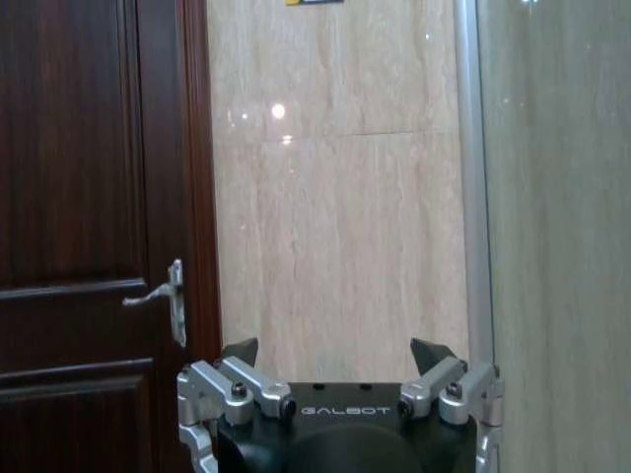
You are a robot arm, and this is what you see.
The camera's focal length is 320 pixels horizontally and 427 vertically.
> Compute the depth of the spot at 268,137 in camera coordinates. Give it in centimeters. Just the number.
66.4
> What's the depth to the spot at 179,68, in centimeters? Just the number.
64.6
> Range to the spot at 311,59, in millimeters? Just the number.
668
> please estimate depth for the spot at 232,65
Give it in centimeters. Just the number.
66.0
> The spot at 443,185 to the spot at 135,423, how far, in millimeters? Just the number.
824
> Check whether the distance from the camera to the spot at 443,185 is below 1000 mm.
Yes.
